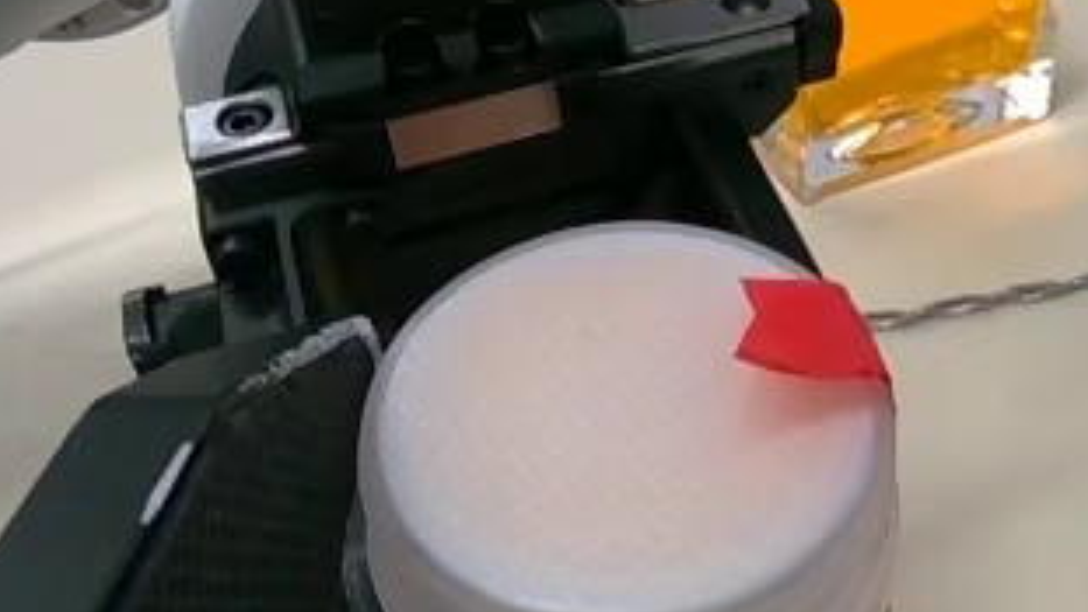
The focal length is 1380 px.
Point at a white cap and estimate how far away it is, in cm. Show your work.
Pixel: (627, 522)
Opposite edges: (365, 507), (893, 507)
Size in pixels = 893 - 365 = 528 px
Physical size ≈ 3.6 cm
Distance from the camera = focal length × physical size / size in pixels = 1380 × 3.6 / 528 = 9.4 cm
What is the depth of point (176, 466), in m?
0.072
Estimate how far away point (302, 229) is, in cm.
14.1
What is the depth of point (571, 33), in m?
0.144
